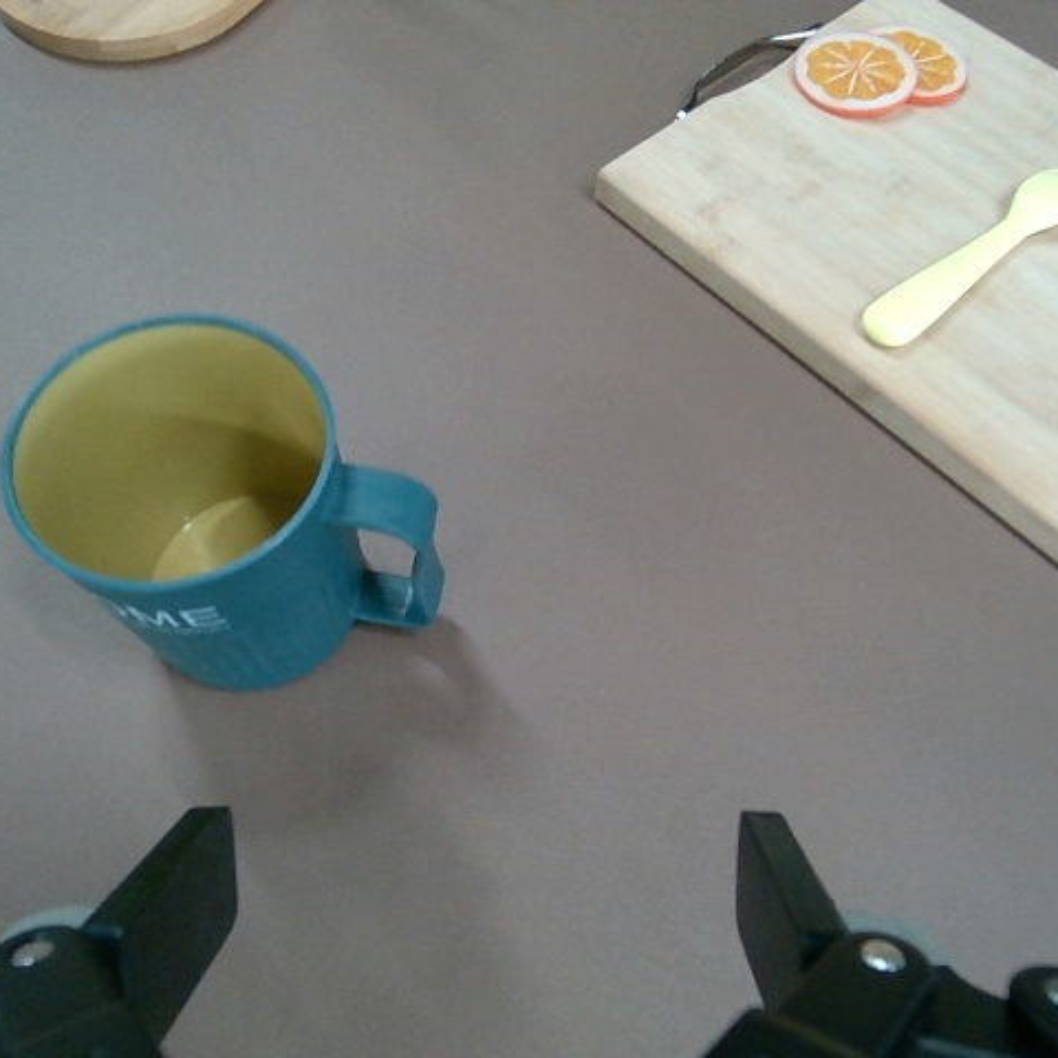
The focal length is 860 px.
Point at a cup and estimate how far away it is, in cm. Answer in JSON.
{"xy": [190, 494], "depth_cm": 29.5}
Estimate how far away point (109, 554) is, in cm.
26.1
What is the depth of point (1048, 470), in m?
0.324
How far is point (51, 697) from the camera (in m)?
0.281
